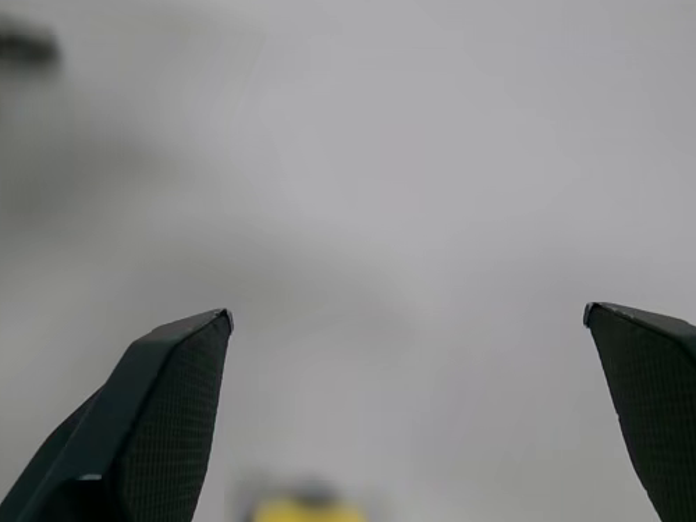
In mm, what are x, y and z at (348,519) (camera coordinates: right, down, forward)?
(0, 84, 176)

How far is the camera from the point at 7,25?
0.216m

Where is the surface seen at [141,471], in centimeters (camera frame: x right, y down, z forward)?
(-2.4, 2.5, 6.3)

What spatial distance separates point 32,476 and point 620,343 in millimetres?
87

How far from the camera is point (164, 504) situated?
0.070m

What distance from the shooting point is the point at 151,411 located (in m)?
0.066

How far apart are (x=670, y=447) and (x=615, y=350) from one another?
20 mm

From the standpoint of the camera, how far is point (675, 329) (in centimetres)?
7.9

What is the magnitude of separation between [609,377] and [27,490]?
89 mm

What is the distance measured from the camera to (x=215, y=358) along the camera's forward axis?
0.094 meters

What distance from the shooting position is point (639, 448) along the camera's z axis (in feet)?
0.278

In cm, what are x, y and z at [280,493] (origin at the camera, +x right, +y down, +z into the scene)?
(-2.2, 7.5, 17.5)

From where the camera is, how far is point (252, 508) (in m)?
0.172

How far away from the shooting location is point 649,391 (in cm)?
8.2

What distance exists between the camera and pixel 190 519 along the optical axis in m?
0.079
